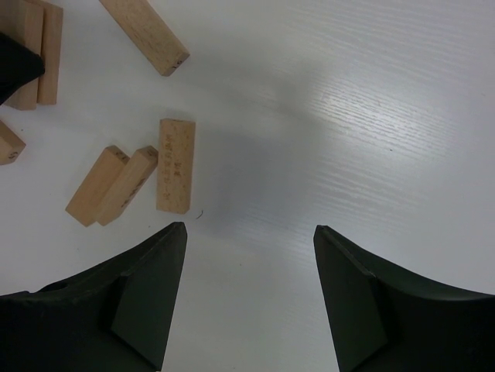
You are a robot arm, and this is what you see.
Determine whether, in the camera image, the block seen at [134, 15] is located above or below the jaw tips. above
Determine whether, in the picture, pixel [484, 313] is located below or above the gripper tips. below
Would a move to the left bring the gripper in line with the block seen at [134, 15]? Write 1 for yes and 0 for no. 1
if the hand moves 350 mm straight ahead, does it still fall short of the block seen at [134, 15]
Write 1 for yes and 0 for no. 0
